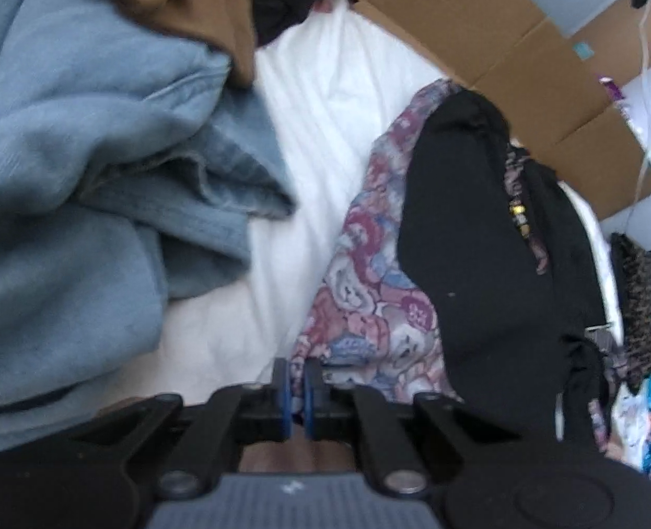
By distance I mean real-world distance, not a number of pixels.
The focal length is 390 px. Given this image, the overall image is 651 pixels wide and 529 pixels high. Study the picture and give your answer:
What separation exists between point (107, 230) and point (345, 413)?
109mm

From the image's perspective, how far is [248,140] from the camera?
25.1 cm

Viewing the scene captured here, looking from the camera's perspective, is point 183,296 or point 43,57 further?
point 183,296

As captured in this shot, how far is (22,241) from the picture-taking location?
87 millimetres

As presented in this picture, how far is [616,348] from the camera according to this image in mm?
501

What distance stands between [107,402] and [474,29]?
0.729 meters

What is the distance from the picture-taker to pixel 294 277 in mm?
250

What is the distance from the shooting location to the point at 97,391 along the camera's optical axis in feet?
0.392

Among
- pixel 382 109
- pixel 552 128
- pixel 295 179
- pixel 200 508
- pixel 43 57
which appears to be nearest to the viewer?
pixel 200 508

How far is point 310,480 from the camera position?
5.9 cm

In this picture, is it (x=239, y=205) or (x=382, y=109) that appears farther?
(x=382, y=109)

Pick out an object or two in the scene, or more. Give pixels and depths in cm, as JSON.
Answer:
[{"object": "bed", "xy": [338, 81], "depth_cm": 36.3}]

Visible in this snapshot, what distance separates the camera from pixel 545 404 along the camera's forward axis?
0.353 meters

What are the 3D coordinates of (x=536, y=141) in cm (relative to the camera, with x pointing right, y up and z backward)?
(42.8, 24.7, -66.2)

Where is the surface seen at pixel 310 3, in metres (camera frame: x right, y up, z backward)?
(-0.010, 0.262, -0.322)

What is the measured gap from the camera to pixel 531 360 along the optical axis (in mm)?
370

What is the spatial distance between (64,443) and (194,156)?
16.0cm

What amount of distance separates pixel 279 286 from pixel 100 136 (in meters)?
0.163
